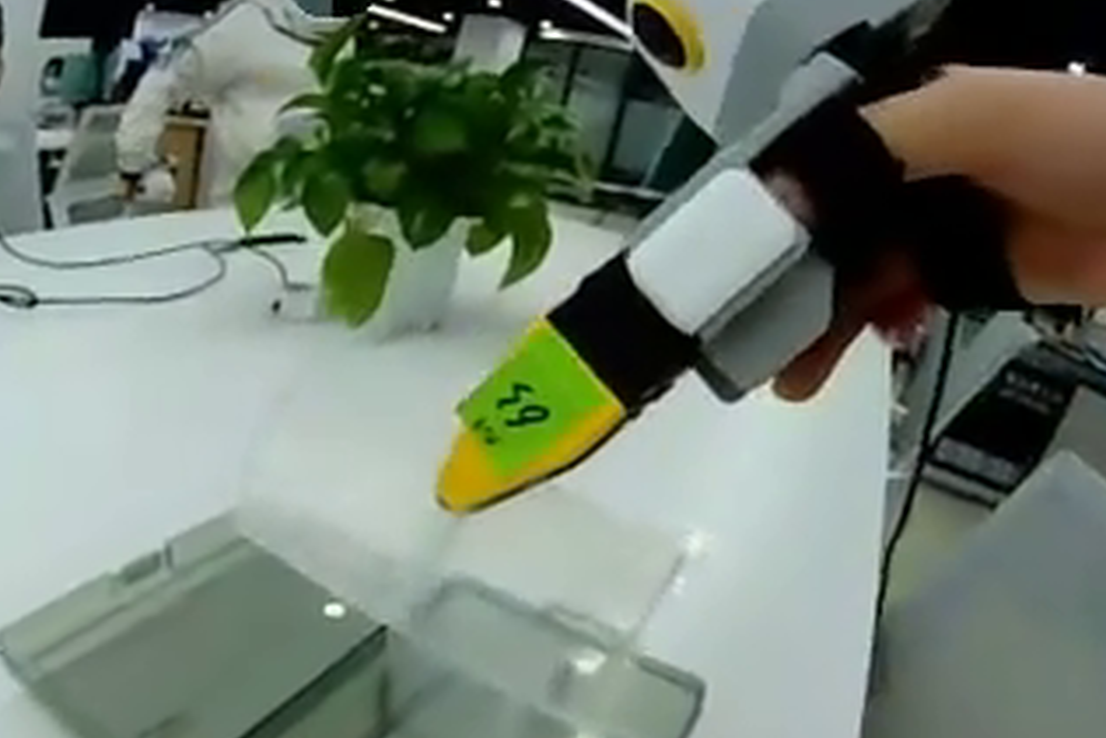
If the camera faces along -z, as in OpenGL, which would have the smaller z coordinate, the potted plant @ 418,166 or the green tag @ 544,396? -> the potted plant
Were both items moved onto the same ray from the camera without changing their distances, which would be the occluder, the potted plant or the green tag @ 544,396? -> the green tag
